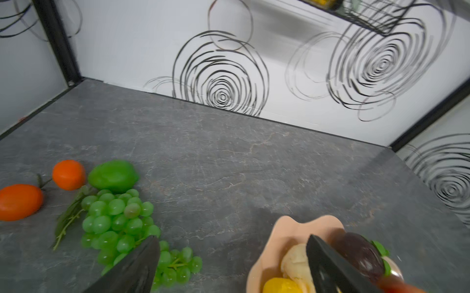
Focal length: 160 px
Question: If the dark purple fruit @ (353, 246) should be pushed toward the orange @ (69, 175), do the fingers go on its right or left side in the camera image?
Answer: right

Question: If someone meant to list the dark purple fruit @ (353, 246) and the orange @ (69, 175) from left to right but mistakenly went right to left, which would they name first, the dark purple fruit @ (353, 246) or the orange @ (69, 175)?
Answer: the dark purple fruit

